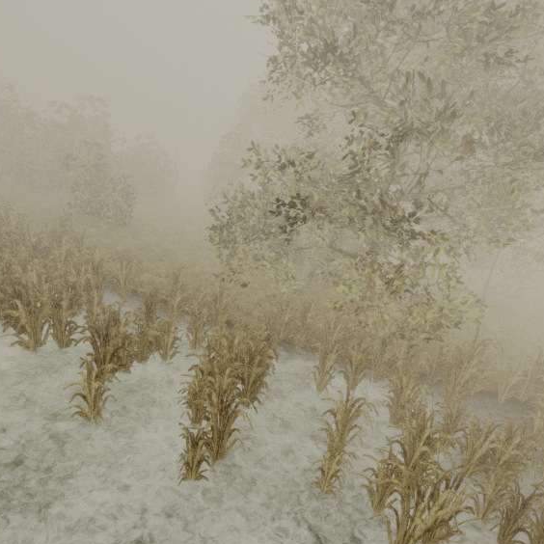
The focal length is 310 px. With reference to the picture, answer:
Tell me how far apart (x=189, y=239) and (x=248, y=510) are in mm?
14756

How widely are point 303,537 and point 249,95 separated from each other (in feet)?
84.9

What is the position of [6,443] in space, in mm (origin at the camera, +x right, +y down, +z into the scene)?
(-4640, 2982, 5635)

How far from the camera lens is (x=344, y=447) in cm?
614

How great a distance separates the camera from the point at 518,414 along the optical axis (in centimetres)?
831

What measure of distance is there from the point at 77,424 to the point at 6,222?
10.3 m

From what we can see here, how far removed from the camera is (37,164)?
2274 cm

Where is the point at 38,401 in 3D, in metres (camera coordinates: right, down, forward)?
(-4.80, 2.65, 6.57)

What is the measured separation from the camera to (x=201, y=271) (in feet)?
42.5

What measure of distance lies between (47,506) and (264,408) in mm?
4015

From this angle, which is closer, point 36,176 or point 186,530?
point 186,530

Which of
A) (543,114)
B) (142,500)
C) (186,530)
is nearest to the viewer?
(186,530)

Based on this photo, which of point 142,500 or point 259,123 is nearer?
point 142,500

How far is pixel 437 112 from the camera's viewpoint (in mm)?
5255

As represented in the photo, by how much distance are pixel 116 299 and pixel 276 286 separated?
20.5 ft

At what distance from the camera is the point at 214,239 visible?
8.77 metres

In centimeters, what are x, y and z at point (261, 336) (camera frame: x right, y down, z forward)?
(-22, 143, 702)

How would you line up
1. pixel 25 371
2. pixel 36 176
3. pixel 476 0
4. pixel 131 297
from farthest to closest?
pixel 36 176, pixel 131 297, pixel 25 371, pixel 476 0

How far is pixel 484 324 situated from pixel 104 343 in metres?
14.3

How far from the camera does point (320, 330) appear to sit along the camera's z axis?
10276 mm

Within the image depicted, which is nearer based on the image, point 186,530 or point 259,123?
point 186,530

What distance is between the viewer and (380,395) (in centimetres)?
823

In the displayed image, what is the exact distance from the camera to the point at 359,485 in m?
5.33
